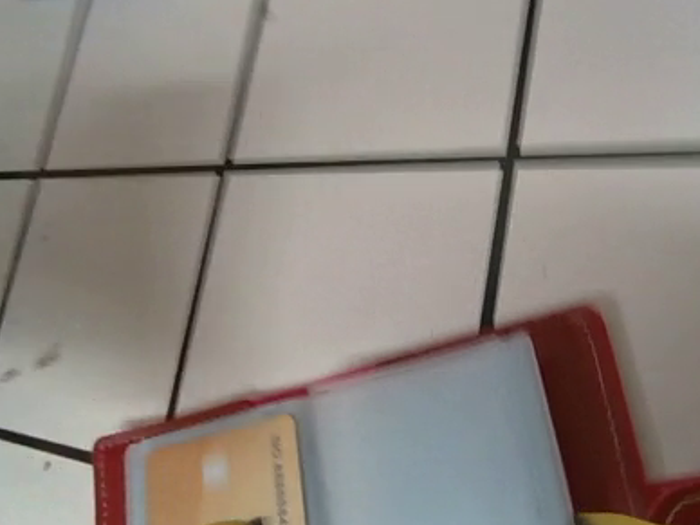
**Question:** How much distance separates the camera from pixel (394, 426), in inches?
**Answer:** approx. 6.7 in

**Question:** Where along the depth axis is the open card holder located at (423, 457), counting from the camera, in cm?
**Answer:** approx. 16.4 cm

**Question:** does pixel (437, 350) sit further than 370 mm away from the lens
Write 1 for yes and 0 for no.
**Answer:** 0

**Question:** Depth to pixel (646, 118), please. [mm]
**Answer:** approx. 168 mm

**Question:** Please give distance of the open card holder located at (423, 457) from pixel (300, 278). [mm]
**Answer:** approx. 69 mm

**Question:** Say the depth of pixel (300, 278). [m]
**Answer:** approx. 0.211 m

